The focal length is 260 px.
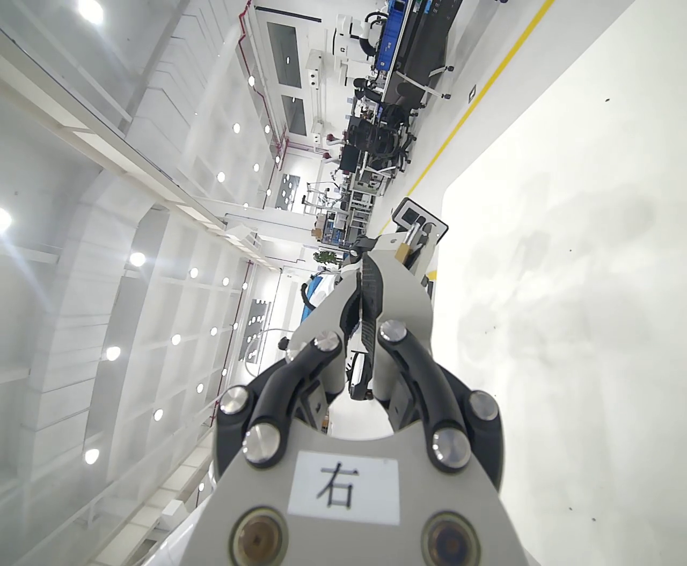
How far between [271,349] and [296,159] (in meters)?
4.892

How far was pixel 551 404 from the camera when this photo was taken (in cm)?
27.1

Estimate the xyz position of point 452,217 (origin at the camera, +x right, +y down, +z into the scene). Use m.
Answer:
(0.242, -0.112, 0.585)

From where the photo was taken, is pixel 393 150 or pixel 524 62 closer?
pixel 524 62

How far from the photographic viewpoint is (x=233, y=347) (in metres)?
6.112

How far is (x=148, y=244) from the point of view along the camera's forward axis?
370.1 centimetres

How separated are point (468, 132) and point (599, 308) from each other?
8.054ft

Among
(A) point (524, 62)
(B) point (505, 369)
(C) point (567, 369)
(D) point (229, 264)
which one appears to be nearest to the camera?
(C) point (567, 369)

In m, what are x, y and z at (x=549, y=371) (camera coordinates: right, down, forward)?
(0.230, 0.119, 0.282)

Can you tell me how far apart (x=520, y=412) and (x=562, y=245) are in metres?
0.212

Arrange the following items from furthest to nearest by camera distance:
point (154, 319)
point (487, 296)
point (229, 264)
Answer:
point (229, 264), point (154, 319), point (487, 296)

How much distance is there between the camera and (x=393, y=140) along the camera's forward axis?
13.883ft

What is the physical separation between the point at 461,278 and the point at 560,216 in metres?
0.226

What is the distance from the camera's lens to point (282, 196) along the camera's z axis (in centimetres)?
657.5

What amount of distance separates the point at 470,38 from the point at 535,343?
3298 mm

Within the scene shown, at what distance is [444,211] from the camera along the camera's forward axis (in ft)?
2.087

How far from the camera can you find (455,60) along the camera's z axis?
2.759 meters

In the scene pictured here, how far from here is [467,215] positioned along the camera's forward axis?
52.0 centimetres

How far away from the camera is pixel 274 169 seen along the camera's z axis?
6.669 metres

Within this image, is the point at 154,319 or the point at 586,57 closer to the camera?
the point at 586,57

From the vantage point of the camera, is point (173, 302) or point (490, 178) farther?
point (173, 302)

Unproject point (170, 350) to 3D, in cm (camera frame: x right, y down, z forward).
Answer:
(-311.8, 148.8, 437.4)

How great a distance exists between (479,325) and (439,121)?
3265mm
